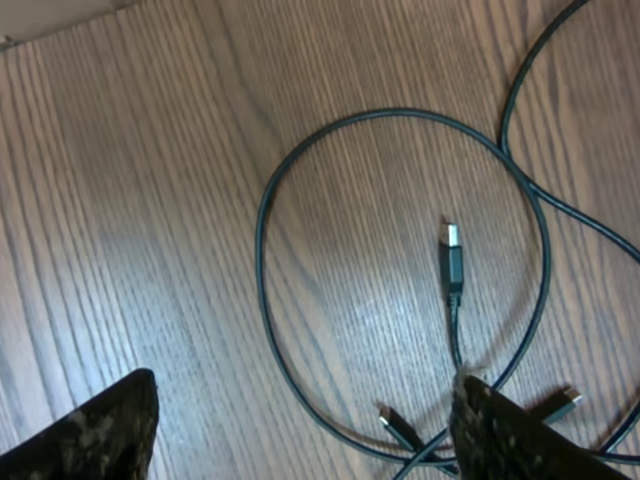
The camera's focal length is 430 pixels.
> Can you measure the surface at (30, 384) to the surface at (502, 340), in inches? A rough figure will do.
My estimate is 12 in.
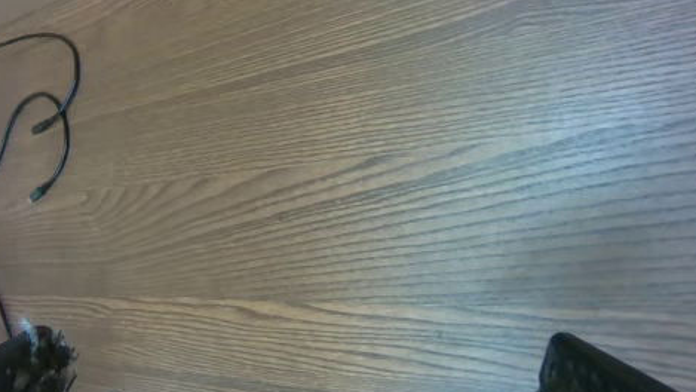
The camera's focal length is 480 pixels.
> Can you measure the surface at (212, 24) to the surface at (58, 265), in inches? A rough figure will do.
My estimate is 14 in.
